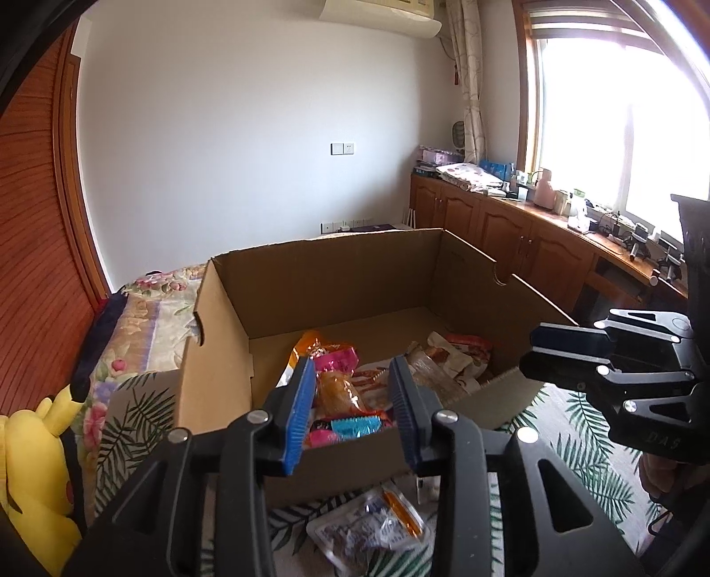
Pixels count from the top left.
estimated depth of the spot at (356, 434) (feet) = 0.6
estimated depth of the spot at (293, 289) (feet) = 1.1
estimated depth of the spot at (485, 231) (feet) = 4.9
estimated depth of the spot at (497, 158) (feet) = 5.3
